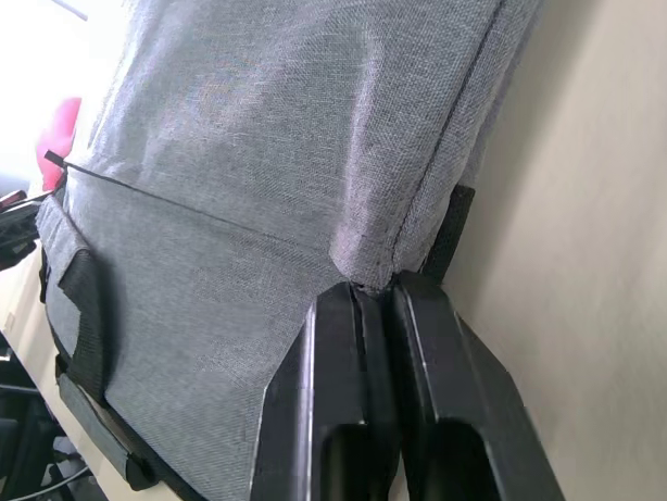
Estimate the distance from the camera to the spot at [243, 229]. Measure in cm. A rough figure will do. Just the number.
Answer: 12
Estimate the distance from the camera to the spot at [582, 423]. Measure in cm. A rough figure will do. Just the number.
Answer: 9
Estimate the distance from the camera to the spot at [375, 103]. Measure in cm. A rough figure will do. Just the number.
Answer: 9
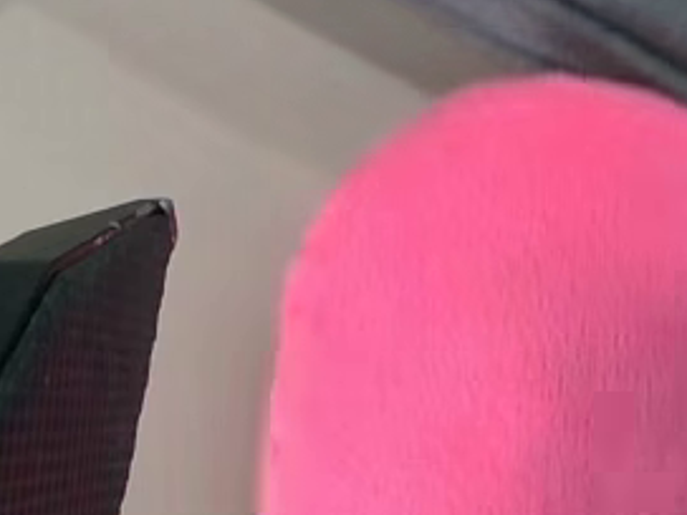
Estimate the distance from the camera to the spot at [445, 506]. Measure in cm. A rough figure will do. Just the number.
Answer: 14
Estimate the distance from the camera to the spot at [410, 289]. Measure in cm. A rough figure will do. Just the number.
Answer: 15
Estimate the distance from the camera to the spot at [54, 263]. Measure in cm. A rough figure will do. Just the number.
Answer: 8
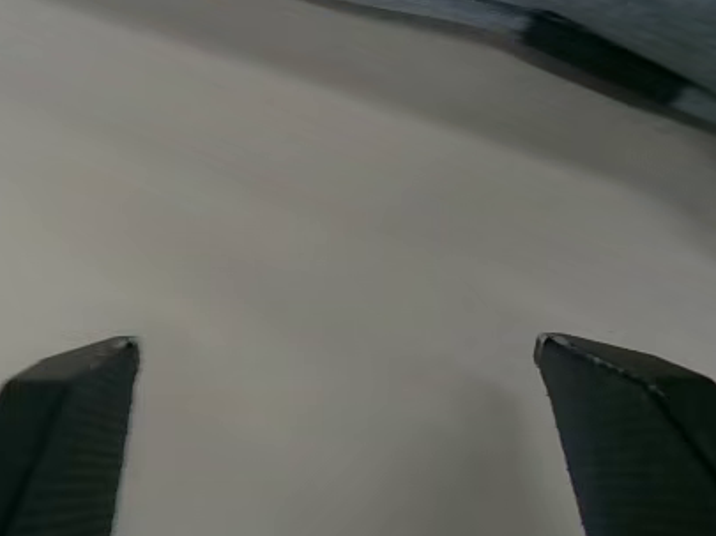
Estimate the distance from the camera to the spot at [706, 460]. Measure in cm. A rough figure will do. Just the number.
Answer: 7
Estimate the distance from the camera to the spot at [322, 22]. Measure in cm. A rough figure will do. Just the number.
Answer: 17
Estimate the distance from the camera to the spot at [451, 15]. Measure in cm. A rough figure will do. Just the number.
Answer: 15
